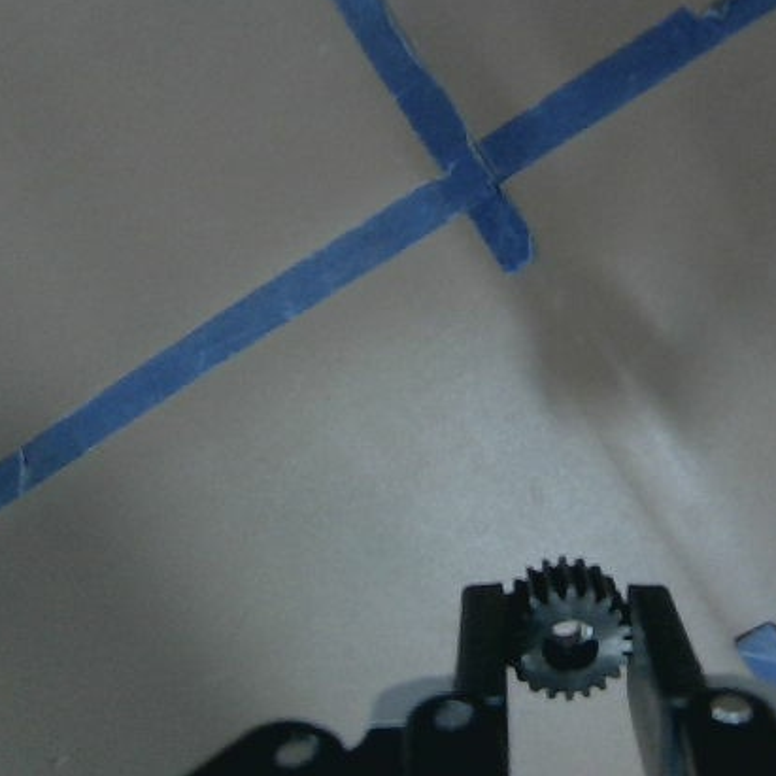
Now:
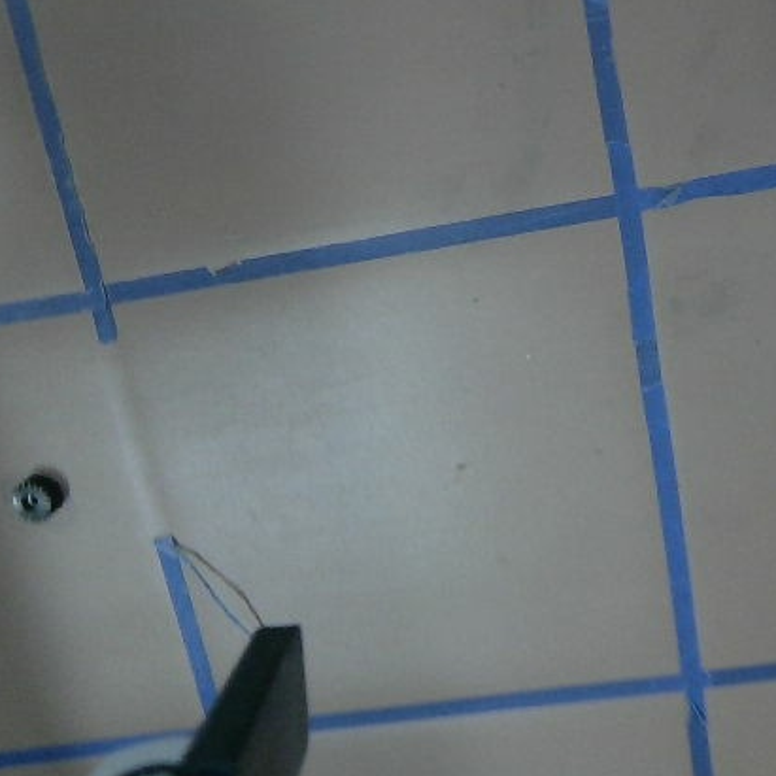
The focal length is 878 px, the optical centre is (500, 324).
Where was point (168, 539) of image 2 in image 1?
[769, 632]
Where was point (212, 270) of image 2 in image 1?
[703, 9]
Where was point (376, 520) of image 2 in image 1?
out of view
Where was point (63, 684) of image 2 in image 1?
out of view
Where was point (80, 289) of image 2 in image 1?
[430, 175]
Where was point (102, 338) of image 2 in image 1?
[507, 260]
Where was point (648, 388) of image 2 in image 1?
out of view
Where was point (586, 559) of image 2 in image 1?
out of view
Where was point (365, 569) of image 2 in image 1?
out of view
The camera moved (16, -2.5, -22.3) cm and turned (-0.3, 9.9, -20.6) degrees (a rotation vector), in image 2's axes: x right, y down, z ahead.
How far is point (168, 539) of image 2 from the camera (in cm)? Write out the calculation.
Match in image 1: (769, 632)
Lens distortion: small
With the camera's turn undone = (769, 632) rotated by (0.3, -9.9, 20.6) degrees = (493, 665)
Parallax in x = 493 − 168 = 325 px
Pixels from centre = 493 − 500 = -7 px
Depth = (focal length × move right − pixels from centre × move ahead) ÷ parallax = (878 × 16 − (-7) × (-22.3)) ÷ 325 = (14048 − 156.1) ÷ 325 = 13891.9 ÷ 325 = 42.7 cm
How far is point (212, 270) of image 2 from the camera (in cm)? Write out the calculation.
Match in image 1: (703, 9)
Lens distortion: small
With the camera's turn undone = (703, 9) rotated by (0.3, -9.9, 20.6) degrees = (646, 77)
Parallax in x = 646 − 212 = 434 px
Pixels from centre = 646 − 500 = 146 px
Depth = (focal length × move right − pixels from centre × move ahead) ÷ parallax = (878 × 16 − 146 × (-22.3)) ÷ 434 = (14048 − (-3255.8)) ÷ 434 = 17303.8 ÷ 434 = 39.9 cm
